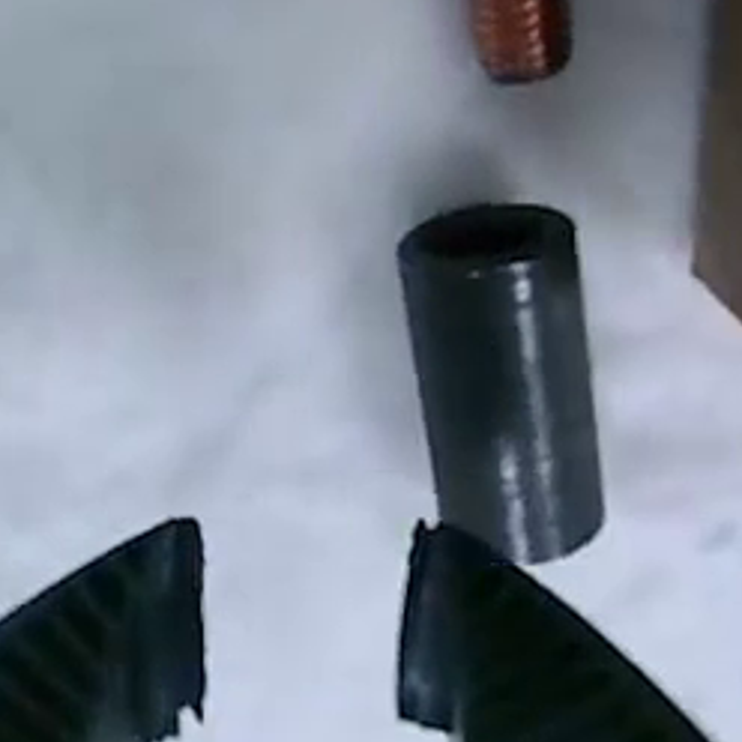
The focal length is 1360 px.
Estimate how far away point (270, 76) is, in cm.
14.2
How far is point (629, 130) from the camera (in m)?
0.148
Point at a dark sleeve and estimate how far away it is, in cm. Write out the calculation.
Location: (501, 405)
Edge pixels: (421, 393), (590, 375)
Size in pixels = sqrt((590 - 421)^2 + (393 - 375)^2) = 170 px
True size ≈ 1.8 cm
Depth = focal length * true size / size in pixels = 1360 * 1.8 / 170 = 14.4 cm
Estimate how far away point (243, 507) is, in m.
0.160
